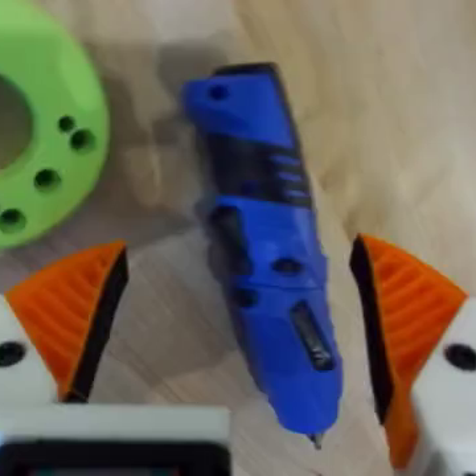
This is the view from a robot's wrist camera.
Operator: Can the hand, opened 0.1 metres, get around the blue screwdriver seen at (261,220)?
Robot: yes
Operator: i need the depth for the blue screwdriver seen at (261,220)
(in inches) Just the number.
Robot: 8.1
